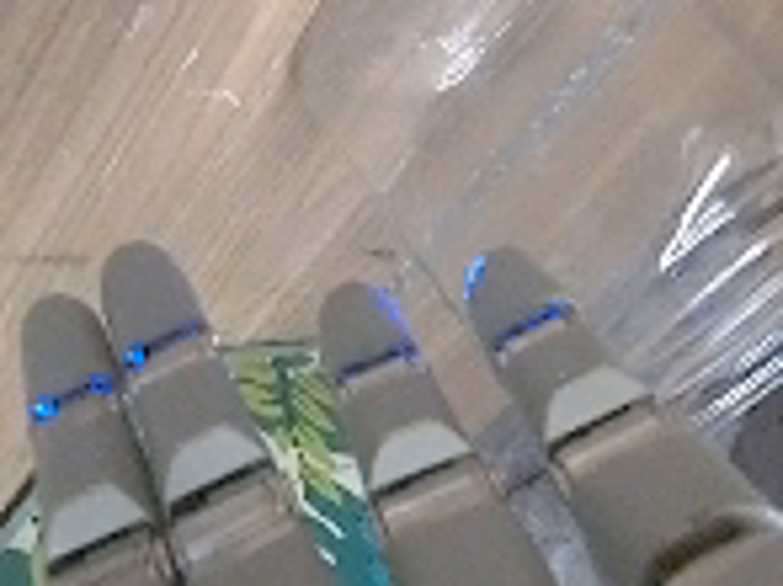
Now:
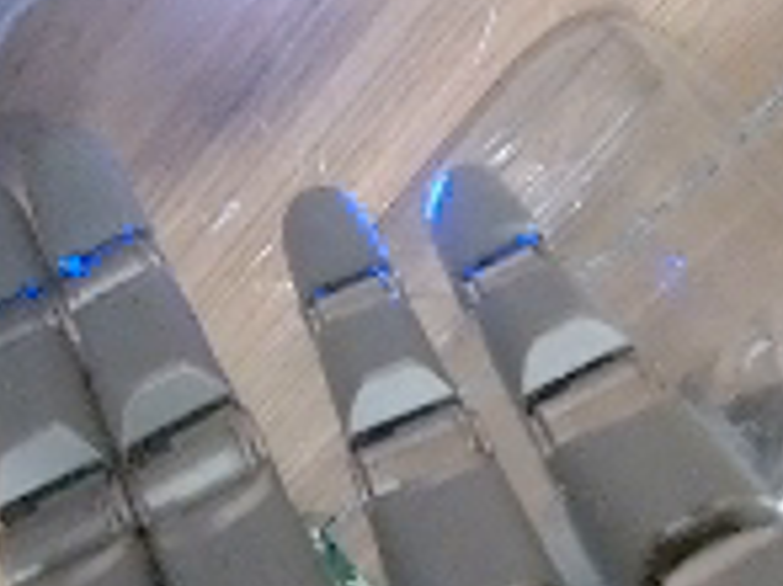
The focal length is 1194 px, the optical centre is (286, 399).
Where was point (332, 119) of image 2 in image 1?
out of view
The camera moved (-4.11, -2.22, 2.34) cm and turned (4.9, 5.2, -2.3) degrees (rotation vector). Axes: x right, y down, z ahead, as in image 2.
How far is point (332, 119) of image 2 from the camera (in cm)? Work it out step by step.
Match in image 1: out of view, so can't triangulate
Depth by eye: about 23.4 cm
